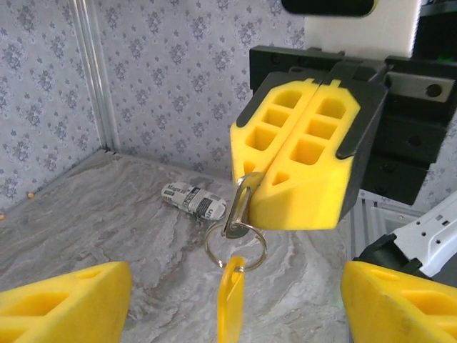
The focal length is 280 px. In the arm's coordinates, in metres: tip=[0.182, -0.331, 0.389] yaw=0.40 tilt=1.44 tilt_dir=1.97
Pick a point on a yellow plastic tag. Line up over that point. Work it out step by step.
Yellow plastic tag: pixel (229, 307)
Going straight down, the gripper lands at: (233, 311)
Error right in the picture ≈ -0.002 m
Error up in the picture ≈ 0.003 m
Picture right, in the arm's axes = (cos(yaw), sin(yaw)) = (cos(0.40), sin(0.40)) = (0.921, 0.389)
Picture up, in the arm's axes = (-sin(yaw), cos(yaw)) = (-0.389, 0.921)
Move = error right × picture right + error up × picture up = -0.002 × (0.921, 0.389) + 0.003 × (-0.389, 0.921) = (-0.003, 0.002) m
Target = tip + move = (0.182, -0.331) + (-0.003, 0.002) = (0.179, -0.329) m
Length of the move = √((-0.003)² + 0.002²) = 0.004 m
Lined up already (within 0.02 m)? 0.004 < 0.02, so yes
